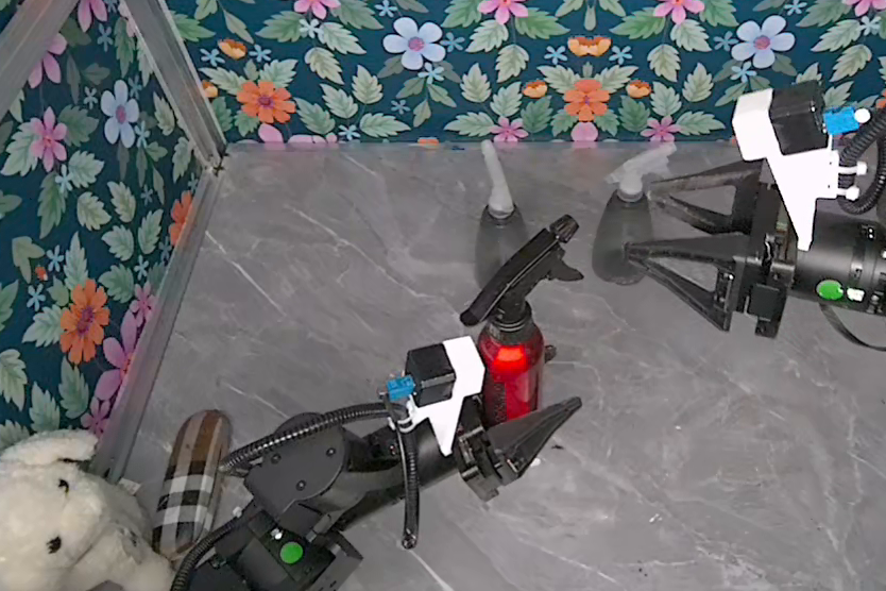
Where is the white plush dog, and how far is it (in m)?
(44, 535), 0.680 m
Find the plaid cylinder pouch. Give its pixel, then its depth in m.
(188, 497), 0.848 m
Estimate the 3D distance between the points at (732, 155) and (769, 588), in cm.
63.8
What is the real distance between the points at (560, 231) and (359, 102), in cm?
78.9
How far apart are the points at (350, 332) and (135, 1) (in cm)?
52.1
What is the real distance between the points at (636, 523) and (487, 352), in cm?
43.7
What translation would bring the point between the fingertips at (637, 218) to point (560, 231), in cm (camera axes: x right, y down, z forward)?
-5.2, 0.8, -2.2
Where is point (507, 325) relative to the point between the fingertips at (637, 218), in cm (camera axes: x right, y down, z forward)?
-8.6, 7.0, -1.0
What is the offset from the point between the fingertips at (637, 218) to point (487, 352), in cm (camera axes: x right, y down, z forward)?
-10.2, 9.2, 1.7
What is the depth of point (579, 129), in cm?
124.3
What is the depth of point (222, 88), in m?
1.19
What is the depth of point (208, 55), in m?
1.14
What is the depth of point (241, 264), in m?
1.09
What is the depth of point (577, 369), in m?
0.98
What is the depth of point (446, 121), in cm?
123.9
